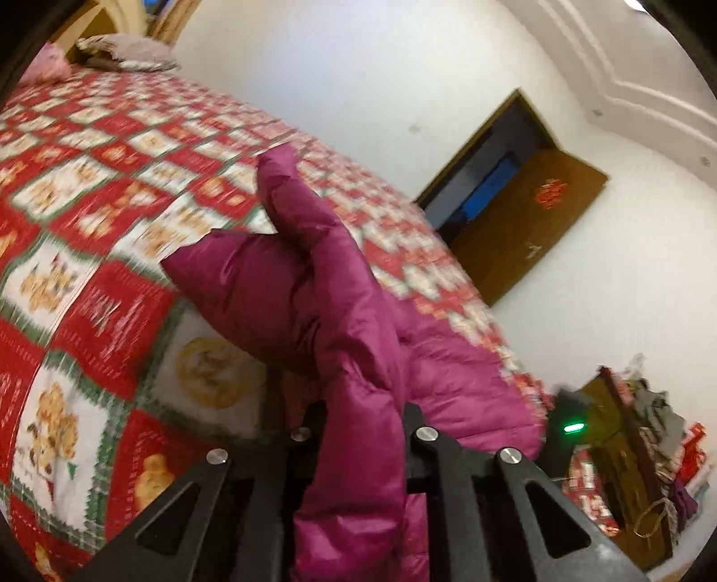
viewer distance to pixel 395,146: 202 centimeters
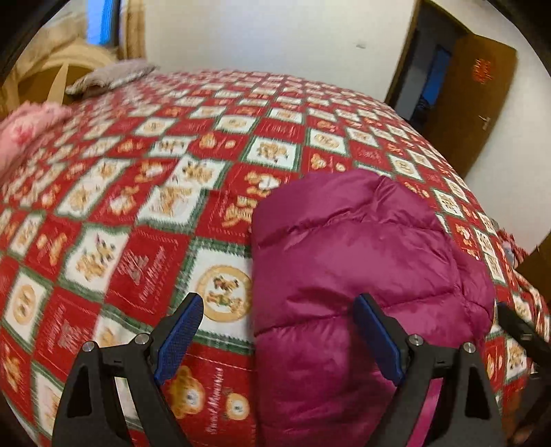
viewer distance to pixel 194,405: 11 centimeters
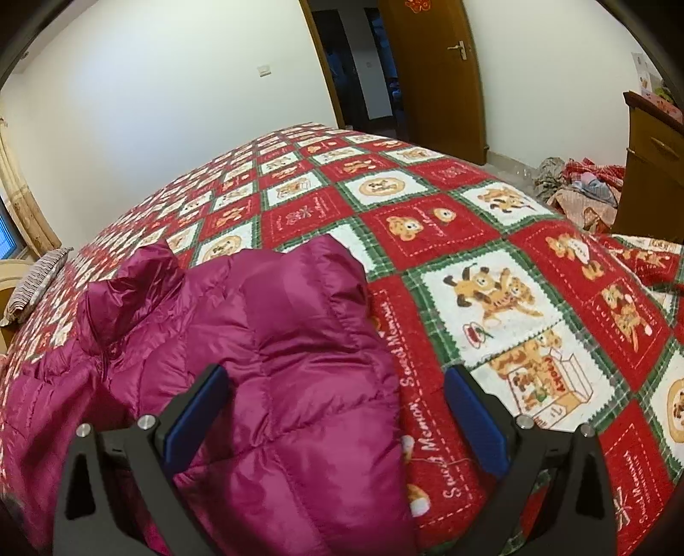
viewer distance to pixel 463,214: 21 centimeters
